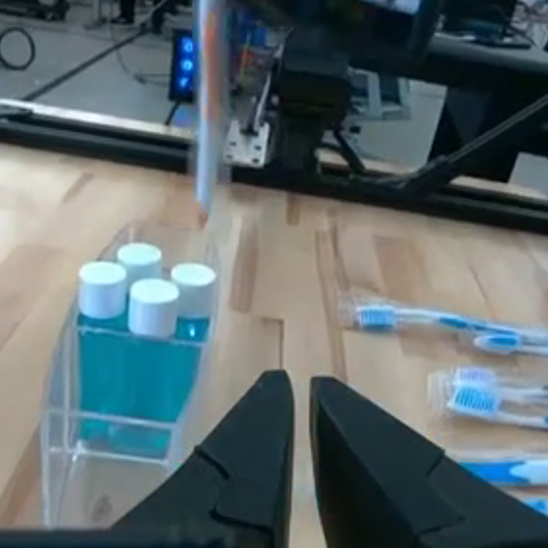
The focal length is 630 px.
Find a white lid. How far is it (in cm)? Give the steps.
Pixel: (154, 294)
Edge pixels: (151, 334), (155, 278)
Size in the image = sqrt((155 - 151)**2 + (334 - 278)**2) = 56 px
Actual size ~ 2.6 cm
Depth = focal length * actual size / size in the image = 630 * 2.6 / 56 = 29.2 cm
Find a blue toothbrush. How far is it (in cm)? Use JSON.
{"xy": [475, 401], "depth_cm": 40.1}
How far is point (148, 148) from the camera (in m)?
0.730
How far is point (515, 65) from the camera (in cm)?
100.8
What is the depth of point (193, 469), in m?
0.070
